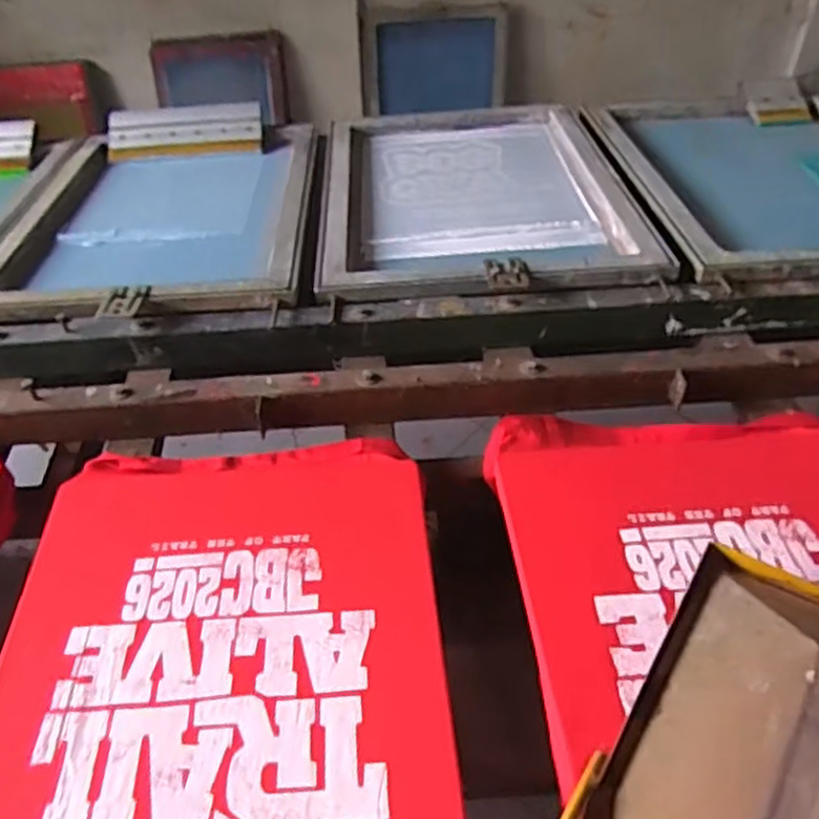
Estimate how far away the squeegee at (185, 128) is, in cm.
140.5
